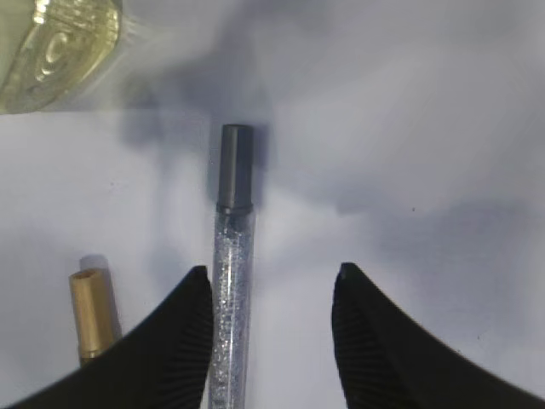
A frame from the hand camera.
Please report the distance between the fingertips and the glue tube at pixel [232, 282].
Around 4.6 cm to the glue tube at pixel [232, 282].
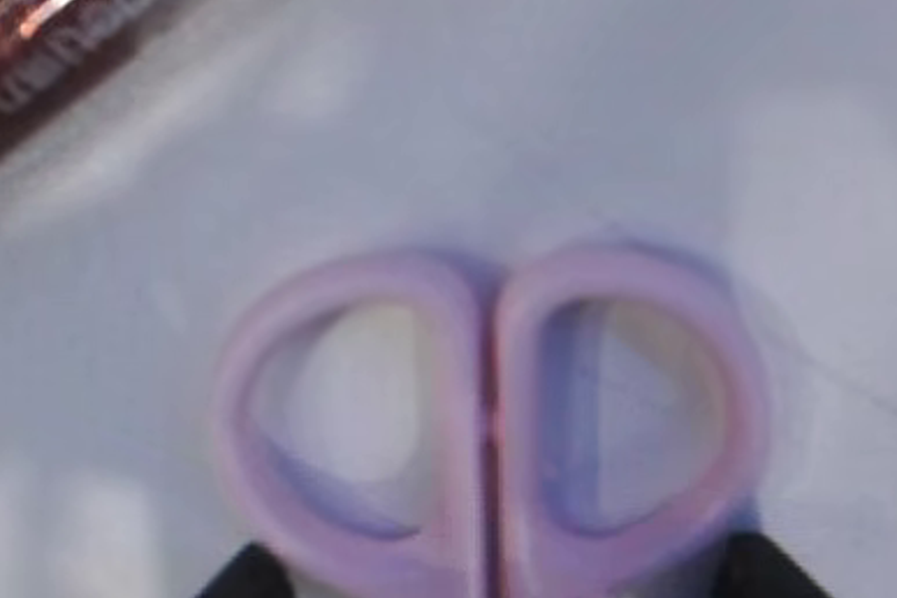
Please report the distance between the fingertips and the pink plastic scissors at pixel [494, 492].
Around 1.3 cm to the pink plastic scissors at pixel [494, 492].
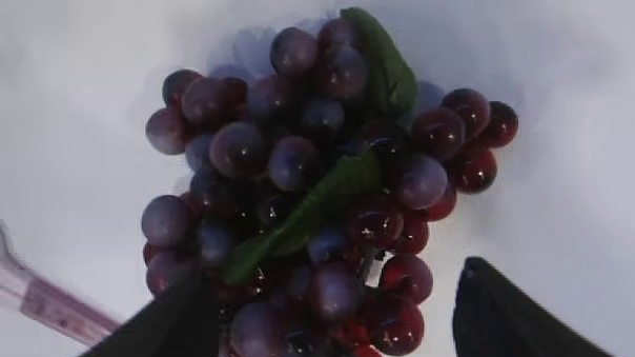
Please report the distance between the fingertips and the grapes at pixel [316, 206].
Around 4.0 cm to the grapes at pixel [316, 206].
